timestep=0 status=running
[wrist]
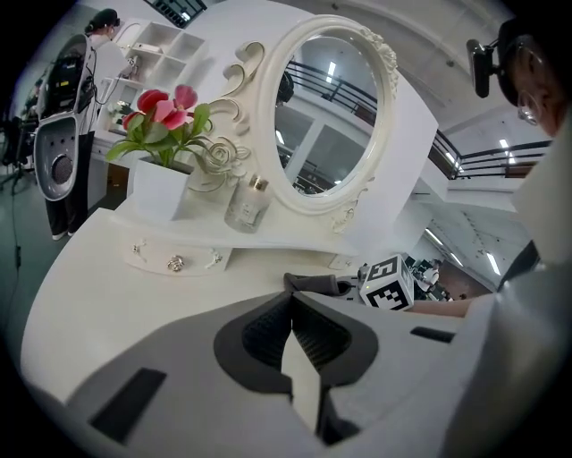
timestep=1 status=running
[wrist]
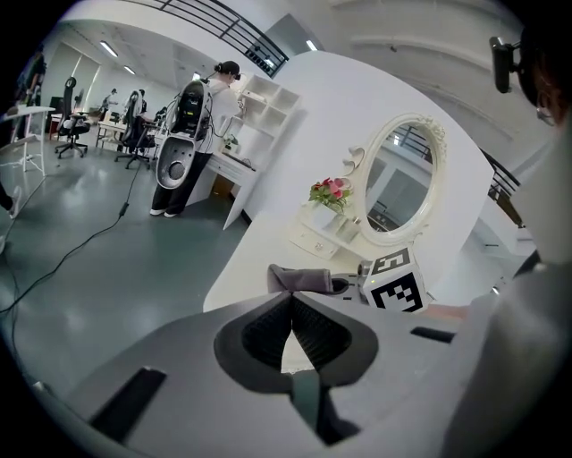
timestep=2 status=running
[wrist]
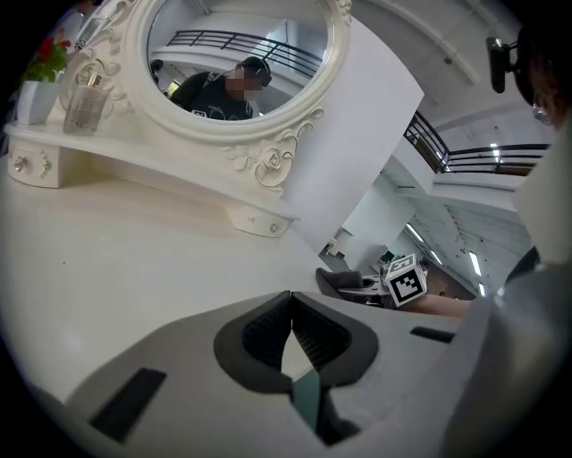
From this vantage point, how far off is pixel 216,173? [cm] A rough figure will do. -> It's about 31 cm away.
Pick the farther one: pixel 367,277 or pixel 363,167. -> Pixel 363,167.
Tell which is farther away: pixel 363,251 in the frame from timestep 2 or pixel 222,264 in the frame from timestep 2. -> The farther one is pixel 363,251 in the frame from timestep 2.
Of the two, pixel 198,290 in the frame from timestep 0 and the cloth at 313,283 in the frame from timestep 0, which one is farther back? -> That would be the cloth at 313,283 in the frame from timestep 0.
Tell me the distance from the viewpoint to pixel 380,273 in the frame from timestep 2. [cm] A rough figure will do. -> Somewhere near 27 cm.
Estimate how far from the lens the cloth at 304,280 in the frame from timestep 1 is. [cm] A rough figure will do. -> Roughly 22 cm from the viewpoint.
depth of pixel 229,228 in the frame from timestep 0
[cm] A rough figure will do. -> Maybe 22 cm.
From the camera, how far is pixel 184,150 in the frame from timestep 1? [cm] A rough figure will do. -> Pixel 184,150 in the frame from timestep 1 sits about 93 cm away.
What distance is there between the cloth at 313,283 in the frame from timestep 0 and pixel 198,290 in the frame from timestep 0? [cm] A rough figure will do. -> Straight line: 21 cm.
